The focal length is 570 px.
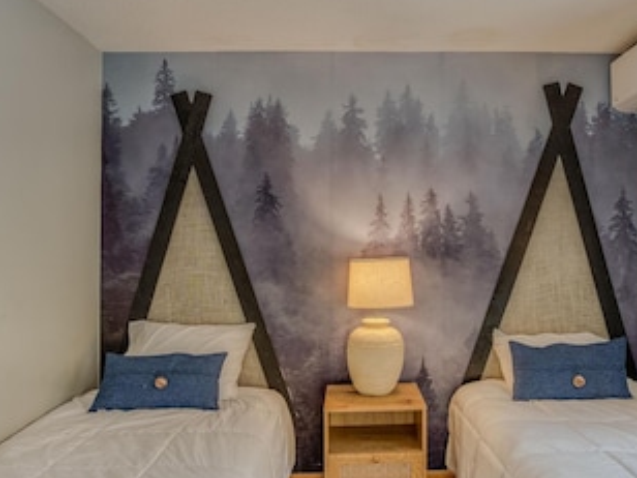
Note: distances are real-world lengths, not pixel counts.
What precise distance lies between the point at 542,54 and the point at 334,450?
238 centimetres

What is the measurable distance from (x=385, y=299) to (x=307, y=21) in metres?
1.38

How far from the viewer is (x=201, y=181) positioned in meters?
3.22

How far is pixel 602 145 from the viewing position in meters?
3.05

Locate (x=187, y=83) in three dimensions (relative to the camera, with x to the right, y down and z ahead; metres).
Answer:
(-0.70, -0.85, 3.24)

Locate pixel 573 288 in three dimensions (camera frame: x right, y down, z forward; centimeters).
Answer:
(145, 28, 305)

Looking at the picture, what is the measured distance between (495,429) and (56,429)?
1.78m

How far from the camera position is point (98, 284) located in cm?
324

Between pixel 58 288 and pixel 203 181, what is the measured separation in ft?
2.92

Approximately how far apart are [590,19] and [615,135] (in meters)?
0.75

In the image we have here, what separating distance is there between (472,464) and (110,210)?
2.29 metres

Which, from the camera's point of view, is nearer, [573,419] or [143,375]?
[573,419]

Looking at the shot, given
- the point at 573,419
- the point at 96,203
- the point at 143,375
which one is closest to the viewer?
the point at 573,419

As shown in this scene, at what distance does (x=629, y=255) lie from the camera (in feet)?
9.95

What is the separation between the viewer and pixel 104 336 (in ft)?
10.7

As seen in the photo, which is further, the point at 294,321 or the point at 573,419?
the point at 294,321

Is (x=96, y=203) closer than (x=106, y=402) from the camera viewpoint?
No

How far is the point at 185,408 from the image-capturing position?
265cm

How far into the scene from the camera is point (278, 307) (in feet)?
10.4

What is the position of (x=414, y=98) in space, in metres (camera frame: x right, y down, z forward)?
(0.55, -0.78, 3.12)

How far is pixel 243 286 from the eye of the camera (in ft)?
10.4

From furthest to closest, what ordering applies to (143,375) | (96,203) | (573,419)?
(96,203) → (143,375) → (573,419)

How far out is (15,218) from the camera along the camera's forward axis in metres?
2.48
